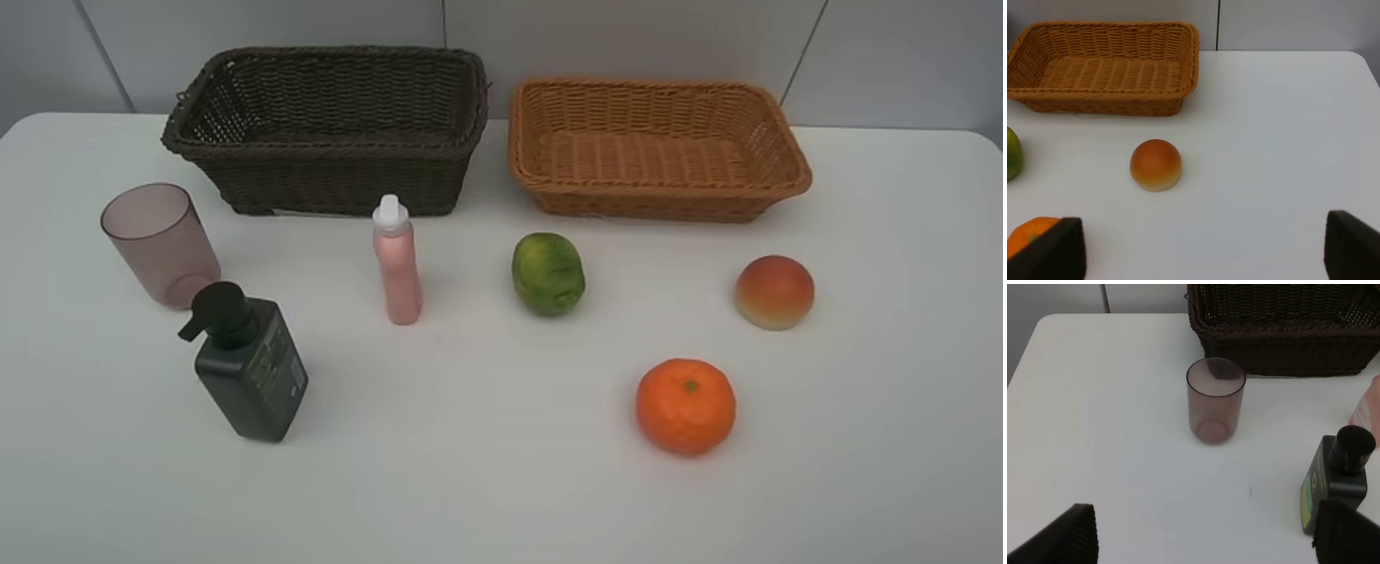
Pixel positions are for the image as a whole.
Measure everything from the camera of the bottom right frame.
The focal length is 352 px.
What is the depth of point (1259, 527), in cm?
39.4
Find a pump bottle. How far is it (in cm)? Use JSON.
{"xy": [1338, 479], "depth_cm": 31.0}
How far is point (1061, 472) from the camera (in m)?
0.44
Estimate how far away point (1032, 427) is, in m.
0.48
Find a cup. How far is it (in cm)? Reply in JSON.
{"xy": [1214, 400], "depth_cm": 39.5}
